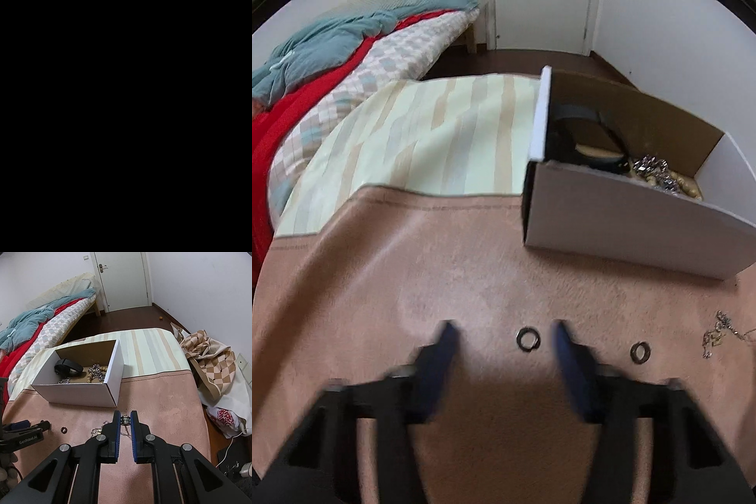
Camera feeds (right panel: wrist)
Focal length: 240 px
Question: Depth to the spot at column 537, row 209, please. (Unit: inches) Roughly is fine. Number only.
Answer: 4

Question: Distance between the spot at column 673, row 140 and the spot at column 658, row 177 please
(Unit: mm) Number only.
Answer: 40

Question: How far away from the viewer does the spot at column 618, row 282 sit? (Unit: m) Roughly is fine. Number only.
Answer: 0.14

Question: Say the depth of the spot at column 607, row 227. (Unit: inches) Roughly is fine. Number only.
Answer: 4

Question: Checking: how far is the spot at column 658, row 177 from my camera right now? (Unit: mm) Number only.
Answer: 172

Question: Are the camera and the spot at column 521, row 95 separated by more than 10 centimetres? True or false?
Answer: True

